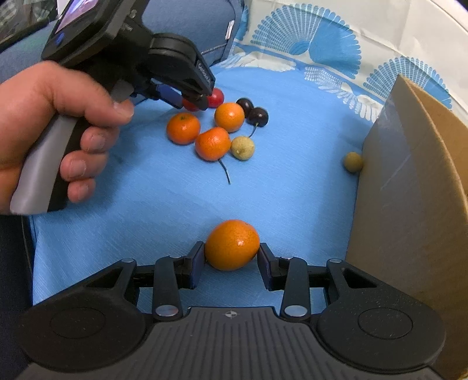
Input: If the arm drove the camera straight at either of the orange kumquat or the pale yellowish fruit at (243, 147) at the same speed, which would leave more time to stop before impact?
[a] the orange kumquat
[b] the pale yellowish fruit
Output: [b] the pale yellowish fruit
Input: Is the claim 'the pale yellowish fruit at (243, 147) is nearer the camera than the orange kumquat' false?
[a] yes
[b] no
Output: [a] yes
